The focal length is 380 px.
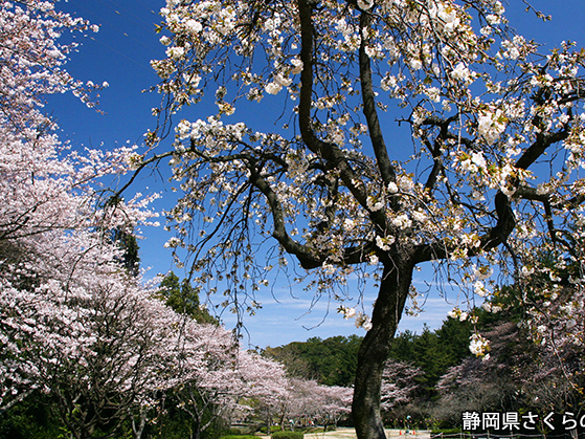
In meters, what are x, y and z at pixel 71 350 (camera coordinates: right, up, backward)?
(-3.89, -2.30, -6.77)

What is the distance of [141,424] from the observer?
12.0m

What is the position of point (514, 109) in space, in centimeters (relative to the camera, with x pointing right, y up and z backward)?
(197, 98, -337)

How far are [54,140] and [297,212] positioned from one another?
22.9 feet

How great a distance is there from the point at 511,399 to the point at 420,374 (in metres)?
10.1

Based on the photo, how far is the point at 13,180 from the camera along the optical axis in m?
7.88

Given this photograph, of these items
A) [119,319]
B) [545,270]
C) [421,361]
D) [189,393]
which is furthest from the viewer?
[421,361]

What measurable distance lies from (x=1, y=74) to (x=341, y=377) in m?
36.1

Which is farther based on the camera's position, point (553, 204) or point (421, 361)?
point (421, 361)

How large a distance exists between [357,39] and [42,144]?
25.6ft

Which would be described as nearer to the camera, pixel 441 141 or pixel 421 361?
pixel 441 141

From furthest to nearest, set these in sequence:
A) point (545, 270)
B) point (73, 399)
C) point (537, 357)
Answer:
point (73, 399) > point (537, 357) > point (545, 270)

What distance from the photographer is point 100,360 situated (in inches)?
254

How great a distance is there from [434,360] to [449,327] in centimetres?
447

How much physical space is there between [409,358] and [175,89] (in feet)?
109

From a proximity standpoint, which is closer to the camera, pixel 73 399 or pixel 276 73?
pixel 276 73

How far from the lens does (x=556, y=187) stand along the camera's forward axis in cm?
345

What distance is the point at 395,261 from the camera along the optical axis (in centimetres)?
295

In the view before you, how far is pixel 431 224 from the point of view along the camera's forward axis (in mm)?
2567

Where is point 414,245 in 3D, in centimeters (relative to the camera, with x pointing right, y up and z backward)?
(98, -21, -304)

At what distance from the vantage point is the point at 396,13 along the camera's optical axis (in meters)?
2.82

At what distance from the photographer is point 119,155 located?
9182mm

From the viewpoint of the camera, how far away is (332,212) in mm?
3690
